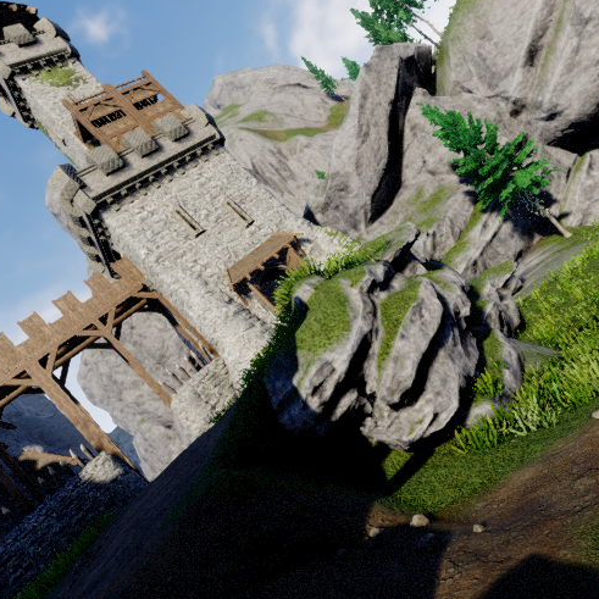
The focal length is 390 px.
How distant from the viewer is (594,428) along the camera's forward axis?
6.95m

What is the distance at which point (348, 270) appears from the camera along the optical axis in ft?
40.0

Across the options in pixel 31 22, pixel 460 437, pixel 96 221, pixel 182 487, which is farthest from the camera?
pixel 31 22

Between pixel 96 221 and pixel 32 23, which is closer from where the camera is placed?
pixel 96 221

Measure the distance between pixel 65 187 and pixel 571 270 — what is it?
28796 mm

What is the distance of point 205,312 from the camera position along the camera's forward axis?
23171 millimetres

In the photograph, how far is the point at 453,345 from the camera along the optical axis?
9.99 metres

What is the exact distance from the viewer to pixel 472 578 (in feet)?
14.4

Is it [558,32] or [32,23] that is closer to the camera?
[558,32]

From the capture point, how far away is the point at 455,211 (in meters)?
29.2

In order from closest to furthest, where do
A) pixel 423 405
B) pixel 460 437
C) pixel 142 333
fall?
pixel 423 405
pixel 460 437
pixel 142 333

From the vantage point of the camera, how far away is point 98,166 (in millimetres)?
24508

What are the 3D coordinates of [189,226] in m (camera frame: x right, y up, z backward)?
(-7.00, 4.75, -25.15)

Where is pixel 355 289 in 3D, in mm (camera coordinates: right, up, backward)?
(1570, 293, -10745)

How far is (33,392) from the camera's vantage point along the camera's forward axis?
2497 centimetres

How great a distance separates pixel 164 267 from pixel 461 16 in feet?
111

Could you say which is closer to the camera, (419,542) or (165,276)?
(419,542)

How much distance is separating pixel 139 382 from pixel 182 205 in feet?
142

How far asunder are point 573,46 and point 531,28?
3.78m

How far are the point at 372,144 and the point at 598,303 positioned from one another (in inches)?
915

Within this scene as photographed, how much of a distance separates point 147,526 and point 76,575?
16.1ft

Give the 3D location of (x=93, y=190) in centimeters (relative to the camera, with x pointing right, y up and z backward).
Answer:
(-1255, 669, -2411)

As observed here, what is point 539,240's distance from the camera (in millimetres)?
28450
